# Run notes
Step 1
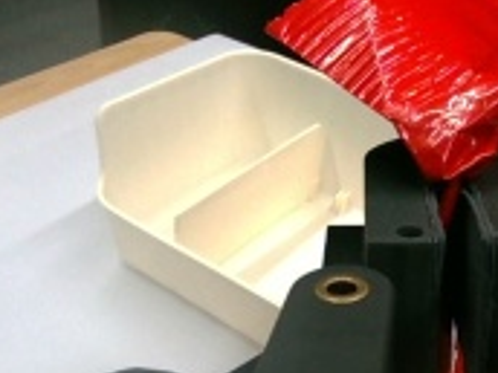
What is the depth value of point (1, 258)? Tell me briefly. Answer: Point (1, 258) has a depth from the camera of 40.1 centimeters.
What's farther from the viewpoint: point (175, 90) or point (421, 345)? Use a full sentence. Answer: Of point (175, 90) and point (421, 345), the one with the larger depth is point (175, 90).
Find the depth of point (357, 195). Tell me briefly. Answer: Along the camera's viewing axis, point (357, 195) is 41.4 centimeters out.
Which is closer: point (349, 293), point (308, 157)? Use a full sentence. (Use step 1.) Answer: Between point (349, 293) and point (308, 157), the one that comes first in depth is point (349, 293).
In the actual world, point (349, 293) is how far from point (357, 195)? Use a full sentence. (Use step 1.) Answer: A straight line from point (349, 293) to point (357, 195) would be 34.5 centimeters long.
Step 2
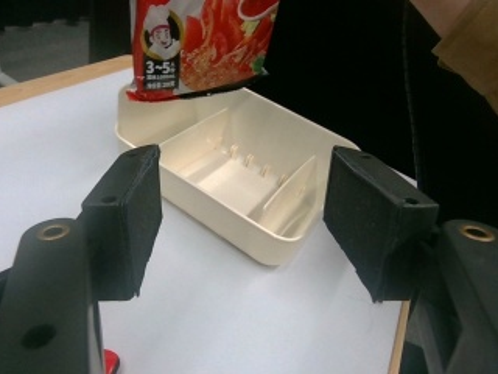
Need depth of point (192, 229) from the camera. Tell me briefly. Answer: The camera sees point (192, 229) at a depth of 33.7 centimeters.
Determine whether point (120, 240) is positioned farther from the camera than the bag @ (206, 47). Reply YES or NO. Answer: NO.
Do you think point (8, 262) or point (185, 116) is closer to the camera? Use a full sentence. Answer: Looking at point (8, 262) and point (185, 116), the camera sits closer to point (8, 262).
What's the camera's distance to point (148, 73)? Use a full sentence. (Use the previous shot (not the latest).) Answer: Relative to the camera, point (148, 73) sits at a depth of 60.6 centimeters.
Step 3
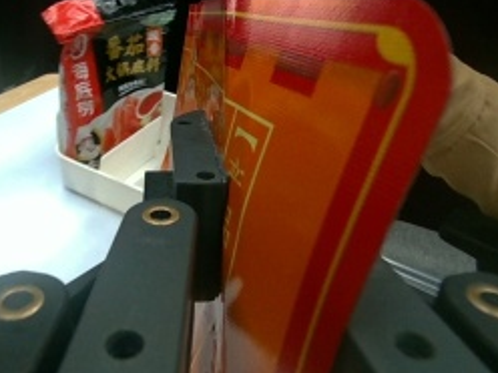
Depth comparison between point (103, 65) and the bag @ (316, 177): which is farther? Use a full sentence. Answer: Comparing the bag @ (316, 177) and point (103, 65), the more distant object is point (103, 65).
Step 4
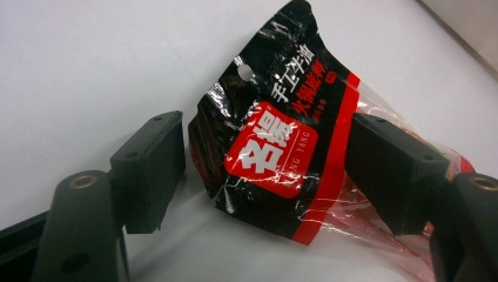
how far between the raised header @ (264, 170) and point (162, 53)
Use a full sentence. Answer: The vector from the raised header @ (264, 170) to point (162, 53) has a length of 8.0 centimeters.
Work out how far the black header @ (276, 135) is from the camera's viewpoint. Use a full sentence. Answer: Seen from the camera, the black header @ (276, 135) lies at a depth of 11.2 centimeters.
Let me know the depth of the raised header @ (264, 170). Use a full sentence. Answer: In this image, the depth of the raised header @ (264, 170) is roughly 10.0 centimeters.
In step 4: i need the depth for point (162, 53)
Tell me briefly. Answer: The depth of point (162, 53) is 12.9 centimeters.
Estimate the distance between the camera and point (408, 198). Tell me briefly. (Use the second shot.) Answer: Point (408, 198) lies at roughly 7.9 centimeters from the camera.
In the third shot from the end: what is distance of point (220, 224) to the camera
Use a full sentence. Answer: Relative to the camera, point (220, 224) sits at a depth of 32.0 centimeters.
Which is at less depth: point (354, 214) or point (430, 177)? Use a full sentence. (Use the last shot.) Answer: Between point (354, 214) and point (430, 177), the one more in the foreground is point (430, 177).
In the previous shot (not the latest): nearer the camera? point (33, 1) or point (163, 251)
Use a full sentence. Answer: Of point (33, 1) and point (163, 251), nearest the camera position is point (163, 251).
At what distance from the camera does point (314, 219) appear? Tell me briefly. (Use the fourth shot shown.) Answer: Point (314, 219) has a depth from the camera of 9.9 centimeters.
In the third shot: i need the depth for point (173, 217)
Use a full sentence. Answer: From the look of it, point (173, 217) is 7.8 centimeters from the camera.
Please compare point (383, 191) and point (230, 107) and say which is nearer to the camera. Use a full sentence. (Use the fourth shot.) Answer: In the depth comparison of point (383, 191) and point (230, 107), the closer one is point (383, 191).
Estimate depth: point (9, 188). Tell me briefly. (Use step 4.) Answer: The distance between the lens and point (9, 188) is 8.3 centimeters.
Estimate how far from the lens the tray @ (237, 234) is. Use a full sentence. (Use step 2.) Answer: The distance from the camera to the tray @ (237, 234) is 31.3 centimeters.
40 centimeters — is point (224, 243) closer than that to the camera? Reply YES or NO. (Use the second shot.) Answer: YES.
